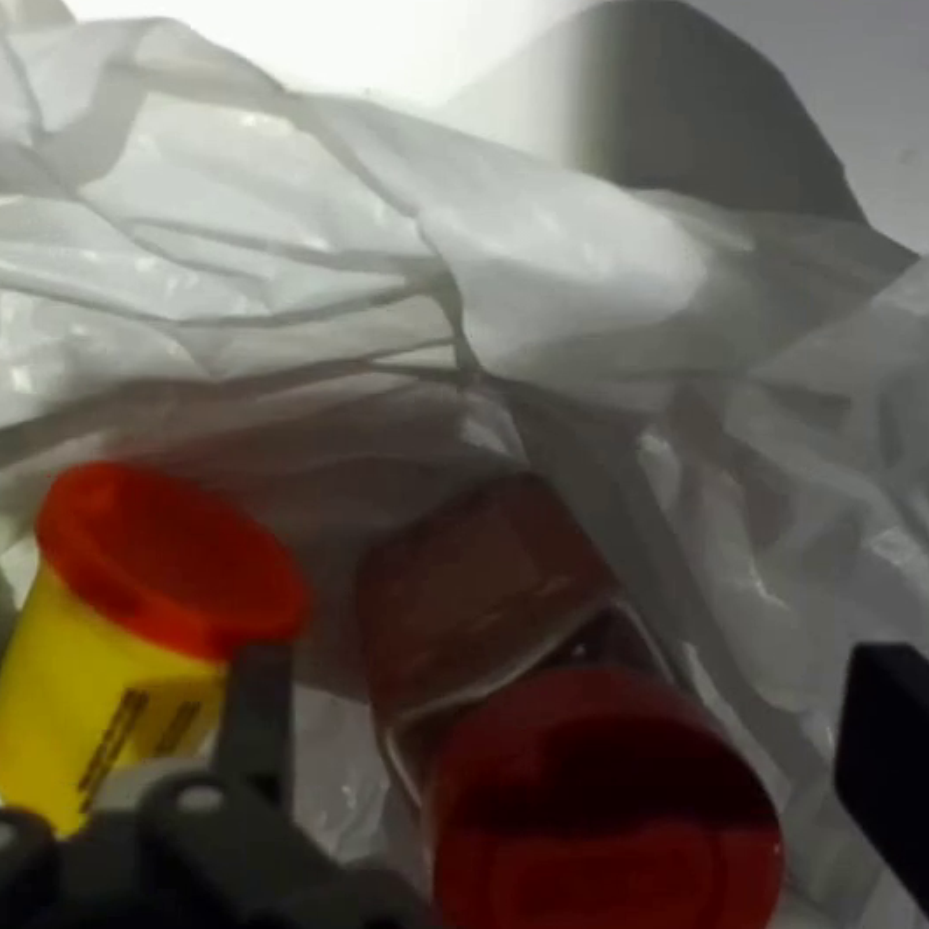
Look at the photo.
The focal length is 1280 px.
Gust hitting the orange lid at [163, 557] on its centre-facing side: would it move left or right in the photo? left
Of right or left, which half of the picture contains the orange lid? left
